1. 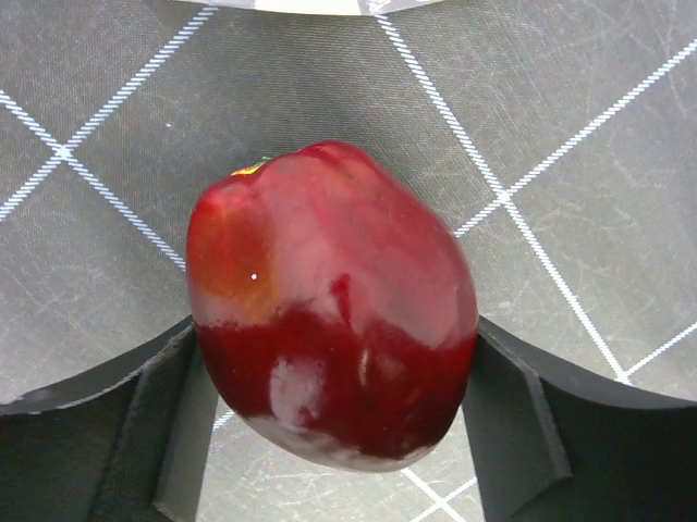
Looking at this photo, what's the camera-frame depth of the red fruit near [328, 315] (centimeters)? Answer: Roughly 9.2 cm.
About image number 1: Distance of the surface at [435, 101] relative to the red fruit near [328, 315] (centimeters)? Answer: Roughly 8.9 cm.
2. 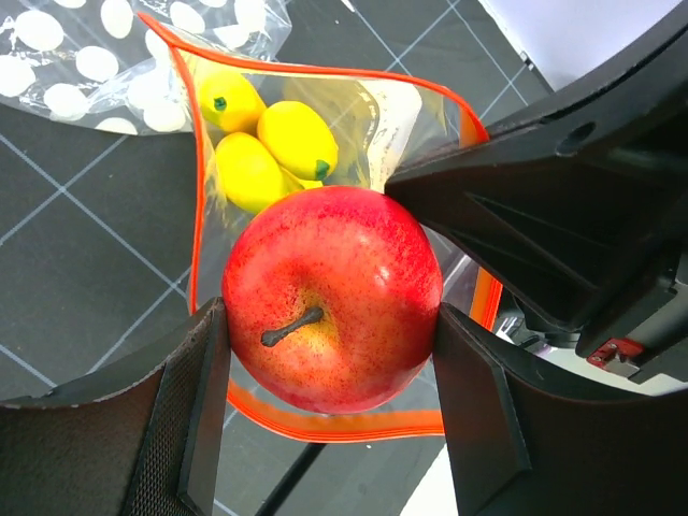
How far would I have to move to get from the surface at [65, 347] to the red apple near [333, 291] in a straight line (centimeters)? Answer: Roughly 28.2 cm.
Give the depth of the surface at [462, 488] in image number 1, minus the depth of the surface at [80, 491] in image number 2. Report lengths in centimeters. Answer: 14.5 cm.
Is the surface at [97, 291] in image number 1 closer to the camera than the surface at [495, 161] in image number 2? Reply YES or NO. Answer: NO.
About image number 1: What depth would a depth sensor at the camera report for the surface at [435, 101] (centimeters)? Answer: Roughly 14.3 cm.
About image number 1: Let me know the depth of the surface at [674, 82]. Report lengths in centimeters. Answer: Roughly 15.0 cm.
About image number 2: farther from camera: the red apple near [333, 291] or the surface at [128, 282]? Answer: The surface at [128, 282].
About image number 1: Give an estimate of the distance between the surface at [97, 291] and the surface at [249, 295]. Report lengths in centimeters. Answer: Roughly 8.6 cm.
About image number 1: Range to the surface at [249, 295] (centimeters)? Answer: Roughly 9.8 cm.
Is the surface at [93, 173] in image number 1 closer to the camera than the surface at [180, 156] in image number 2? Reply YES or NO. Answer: YES.
